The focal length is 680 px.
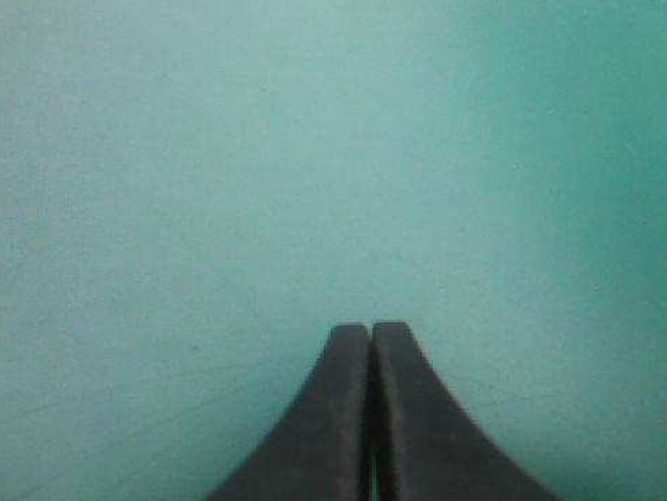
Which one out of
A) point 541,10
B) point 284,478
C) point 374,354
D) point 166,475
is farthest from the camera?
point 541,10

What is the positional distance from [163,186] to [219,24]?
118 millimetres

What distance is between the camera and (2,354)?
0.937ft

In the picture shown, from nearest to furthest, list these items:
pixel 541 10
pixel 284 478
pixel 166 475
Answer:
pixel 284 478 < pixel 166 475 < pixel 541 10

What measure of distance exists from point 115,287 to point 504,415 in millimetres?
239

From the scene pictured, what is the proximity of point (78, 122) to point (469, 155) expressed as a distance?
0.267m

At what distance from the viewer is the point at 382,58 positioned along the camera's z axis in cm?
47.2

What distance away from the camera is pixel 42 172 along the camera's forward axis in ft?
1.043

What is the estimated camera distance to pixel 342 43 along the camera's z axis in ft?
1.495

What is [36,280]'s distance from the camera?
30.2 centimetres

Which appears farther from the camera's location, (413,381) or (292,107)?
(292,107)

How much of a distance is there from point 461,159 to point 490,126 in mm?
53

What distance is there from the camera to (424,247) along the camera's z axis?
0.431m

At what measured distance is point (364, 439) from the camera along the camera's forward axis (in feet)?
0.322

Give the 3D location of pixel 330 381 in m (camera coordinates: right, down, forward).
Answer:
(0.000, 0.018, 0.096)

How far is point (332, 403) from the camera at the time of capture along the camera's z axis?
0.091 metres

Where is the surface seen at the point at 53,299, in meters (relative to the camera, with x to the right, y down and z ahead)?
(-0.119, 0.020, 0.303)

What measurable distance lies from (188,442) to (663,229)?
0.455m

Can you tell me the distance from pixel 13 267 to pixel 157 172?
0.082 metres

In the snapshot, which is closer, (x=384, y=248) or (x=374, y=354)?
(x=374, y=354)

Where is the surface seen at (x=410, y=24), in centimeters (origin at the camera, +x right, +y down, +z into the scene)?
(5.8, -17.1, 50.3)

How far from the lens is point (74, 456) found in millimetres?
288

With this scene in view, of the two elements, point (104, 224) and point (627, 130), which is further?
point (627, 130)
